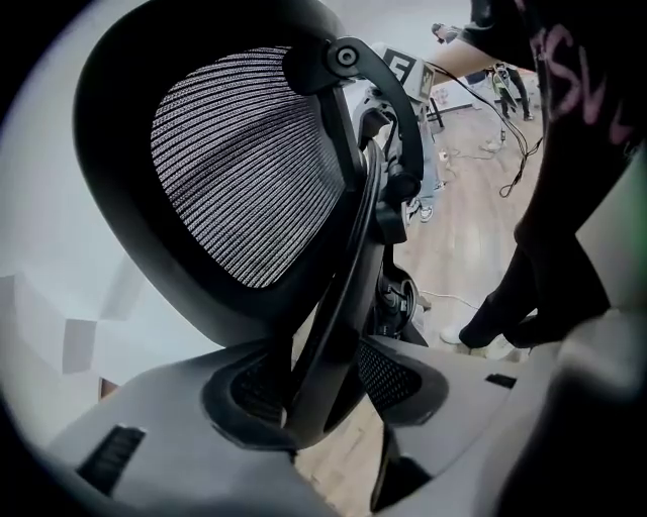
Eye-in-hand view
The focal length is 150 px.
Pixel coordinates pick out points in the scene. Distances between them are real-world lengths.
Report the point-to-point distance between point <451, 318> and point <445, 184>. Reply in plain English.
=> About 1369 mm.
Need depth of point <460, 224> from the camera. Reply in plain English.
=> I'd say 993 mm.
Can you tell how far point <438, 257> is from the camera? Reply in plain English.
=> Its depth is about 1000 mm.
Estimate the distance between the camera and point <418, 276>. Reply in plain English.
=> Looks like 1039 mm.
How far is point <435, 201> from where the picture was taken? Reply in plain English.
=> I'd estimate 1257 mm.
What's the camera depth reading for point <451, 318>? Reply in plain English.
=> That's 745 mm.
